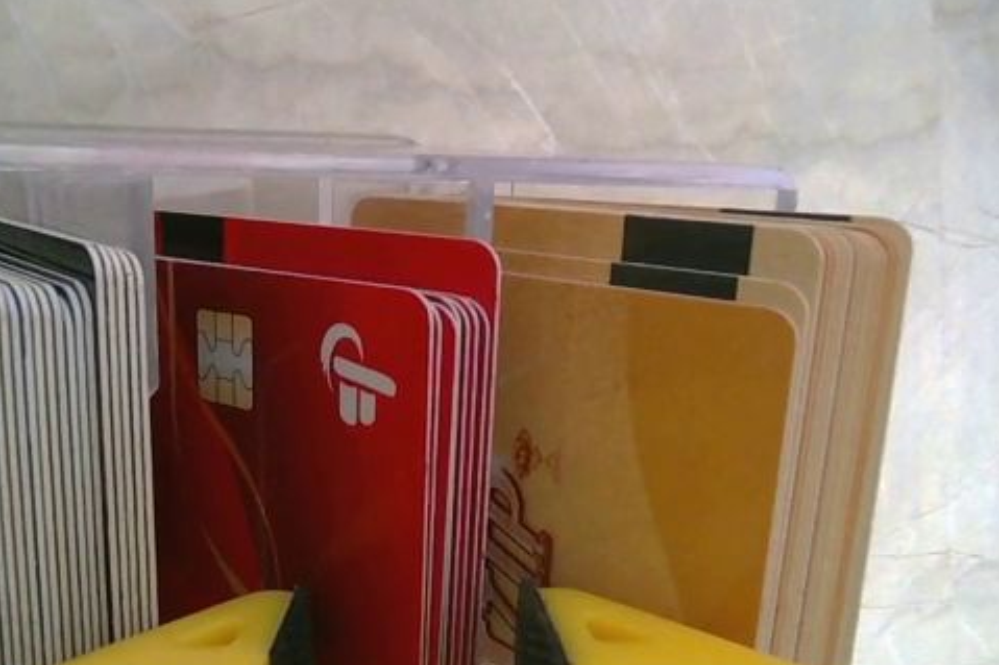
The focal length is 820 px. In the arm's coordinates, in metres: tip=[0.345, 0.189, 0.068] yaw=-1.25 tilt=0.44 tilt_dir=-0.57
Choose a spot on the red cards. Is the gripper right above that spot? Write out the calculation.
Red cards: at (309, 426)
Where the gripper would land: (414, 632)
Gap right in the picture: about -0.011 m
Gap up in the picture: about 0.026 m
Picture right, in the arm's axes = (cos(yaw), sin(yaw)) = (cos(-1.25), sin(-1.25)) = (0.315, -0.949)
Picture up, in the arm's axes = (-sin(yaw), cos(yaw)) = (0.949, 0.315)
Move = gap right * picture right + gap up * picture up = -0.011 * (0.315, -0.949) + 0.026 * (0.949, 0.315) = (0.021, 0.019) m
Goal = tip + move = (0.345, 0.189) + (0.021, 0.019) = (0.366, 0.208) m
Distance to move = sqrt(0.021^2 + 0.019^2) = 0.028 m
Lined up (within 0.02 m)? 0.028 >= 0.02, so no
